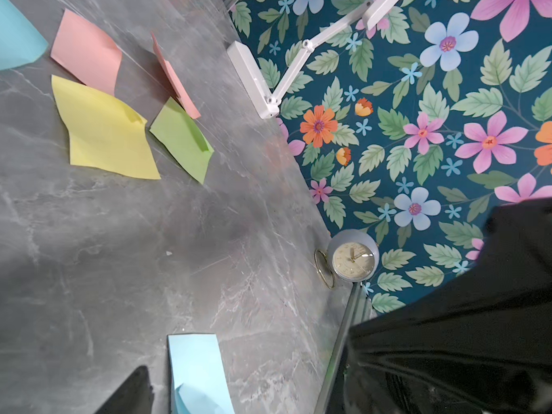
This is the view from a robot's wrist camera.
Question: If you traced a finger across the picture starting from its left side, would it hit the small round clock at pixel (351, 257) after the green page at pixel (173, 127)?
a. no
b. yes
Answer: b

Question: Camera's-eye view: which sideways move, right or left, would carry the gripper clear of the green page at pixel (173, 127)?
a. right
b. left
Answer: a

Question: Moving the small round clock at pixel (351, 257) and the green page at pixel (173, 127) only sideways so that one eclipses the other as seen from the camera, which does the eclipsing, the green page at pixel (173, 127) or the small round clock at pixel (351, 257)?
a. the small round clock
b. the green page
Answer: b

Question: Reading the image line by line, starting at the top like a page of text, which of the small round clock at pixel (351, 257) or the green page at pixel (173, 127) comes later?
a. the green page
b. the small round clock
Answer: b

